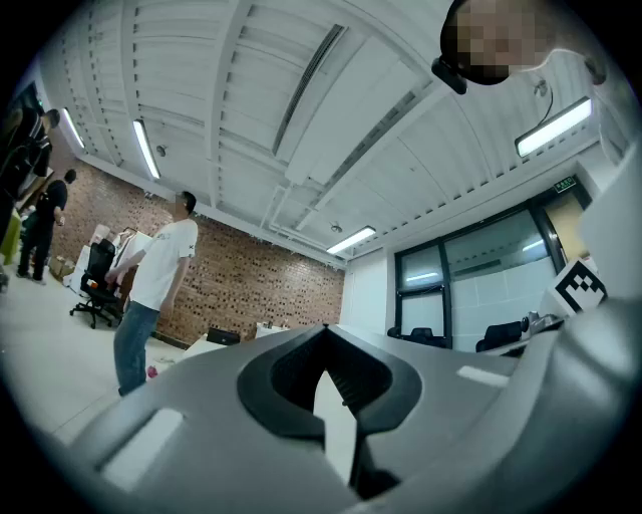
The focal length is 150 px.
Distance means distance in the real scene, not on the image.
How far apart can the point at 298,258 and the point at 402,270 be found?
224.7cm

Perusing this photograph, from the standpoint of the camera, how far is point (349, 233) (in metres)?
3.129

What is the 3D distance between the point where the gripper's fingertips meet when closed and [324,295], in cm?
345.1

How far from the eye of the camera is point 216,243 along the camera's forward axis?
255.4 centimetres

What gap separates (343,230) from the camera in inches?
120.53

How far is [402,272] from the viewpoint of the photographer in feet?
9.276

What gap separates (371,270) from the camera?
3124mm

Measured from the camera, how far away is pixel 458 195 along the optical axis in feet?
5.588

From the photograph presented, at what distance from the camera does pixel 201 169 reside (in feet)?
6.566

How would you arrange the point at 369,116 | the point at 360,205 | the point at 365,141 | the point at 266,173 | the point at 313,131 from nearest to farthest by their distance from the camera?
the point at 369,116
the point at 313,131
the point at 365,141
the point at 266,173
the point at 360,205

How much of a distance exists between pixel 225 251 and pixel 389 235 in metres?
3.234

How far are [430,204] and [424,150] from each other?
94.6 cm

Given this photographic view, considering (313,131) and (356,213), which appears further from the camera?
(356,213)

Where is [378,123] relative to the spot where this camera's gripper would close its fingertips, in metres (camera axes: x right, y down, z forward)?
(0.570, -1.402, 1.127)

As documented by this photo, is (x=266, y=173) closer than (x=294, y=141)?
No

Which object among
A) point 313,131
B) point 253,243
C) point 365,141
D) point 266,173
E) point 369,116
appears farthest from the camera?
point 253,243

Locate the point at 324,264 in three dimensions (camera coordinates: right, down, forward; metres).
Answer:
(0.036, 0.273, 3.700)

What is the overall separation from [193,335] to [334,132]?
137.16 inches

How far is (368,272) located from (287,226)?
6.704 feet

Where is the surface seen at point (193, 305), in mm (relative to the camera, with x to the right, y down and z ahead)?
(-2230, 899, 2051)

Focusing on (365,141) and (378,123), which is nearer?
(378,123)

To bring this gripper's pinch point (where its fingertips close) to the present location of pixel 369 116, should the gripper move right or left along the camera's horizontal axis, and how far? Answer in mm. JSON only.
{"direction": "right", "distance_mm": 391}

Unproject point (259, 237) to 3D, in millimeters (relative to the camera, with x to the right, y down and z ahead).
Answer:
(-1337, -337, 3026)

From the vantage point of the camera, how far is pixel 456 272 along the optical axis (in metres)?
1.922

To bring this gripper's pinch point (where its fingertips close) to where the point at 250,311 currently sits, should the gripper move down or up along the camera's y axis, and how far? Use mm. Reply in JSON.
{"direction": "down", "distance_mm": 1025}

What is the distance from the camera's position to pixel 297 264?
3323 mm

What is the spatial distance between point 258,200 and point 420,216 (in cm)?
292.9
